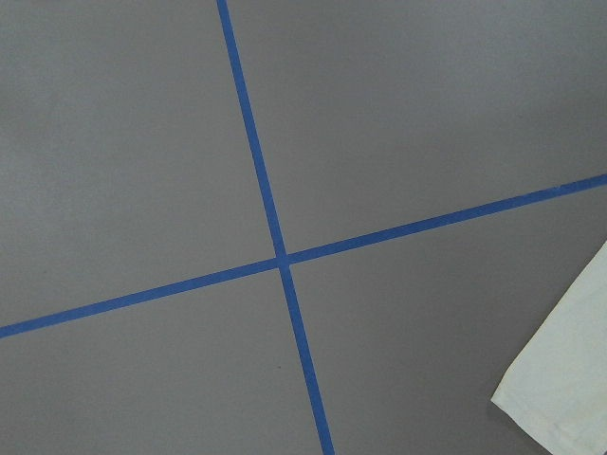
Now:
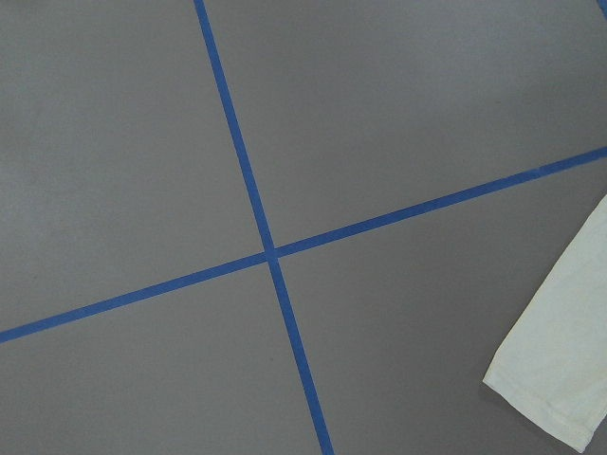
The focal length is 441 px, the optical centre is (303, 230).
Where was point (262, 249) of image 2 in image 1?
[274, 255]
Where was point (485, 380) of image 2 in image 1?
[493, 399]
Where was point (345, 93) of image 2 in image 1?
[366, 99]
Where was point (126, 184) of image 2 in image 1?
[139, 181]
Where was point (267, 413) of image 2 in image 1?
[272, 421]
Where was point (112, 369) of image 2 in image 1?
[118, 368]
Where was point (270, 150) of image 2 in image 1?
[287, 154]
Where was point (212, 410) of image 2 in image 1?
[217, 415]
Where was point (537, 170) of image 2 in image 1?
[557, 188]
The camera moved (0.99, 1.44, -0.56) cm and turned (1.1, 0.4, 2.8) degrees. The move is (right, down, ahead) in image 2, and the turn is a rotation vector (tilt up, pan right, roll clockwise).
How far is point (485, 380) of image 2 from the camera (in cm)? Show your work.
Match in image 1: (493, 399)
Lens distortion: small
With the camera's turn undone = (493, 399) rotated by (-1.1, -0.4, -2.8) degrees = (499, 399)
Parallax in y = 399 − 380 = 19 px
Pixels from centre = 399 − 230 = 169 px
Depth = (focal length × move down − pixels from centre × move ahead) ÷ parallax = (441 × 1.44 − 169 × (-0.56)) ÷ 19 = (635.04 − (-94.64)) ÷ 19 = 729.68 ÷ 19 = 38.4 cm
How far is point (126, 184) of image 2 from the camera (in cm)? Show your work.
Match in image 1: (139, 181)
Lens distortion: small
With the camera's turn undone = (139, 181) rotated by (-1.1, -0.4, -2.8) degrees = (134, 198)
Parallax in y = 198 − 184 = 14 px
Pixels from centre = 198 − 230 = -32 px
Depth = (focal length × move down − pixels from centre × move ahead) ÷ parallax = (441 × 1.44 − (-32) × (-0.56)) ÷ 14 = (635.04 − 17.92) ÷ 14 = 617.12 ÷ 14 = 44.1 cm
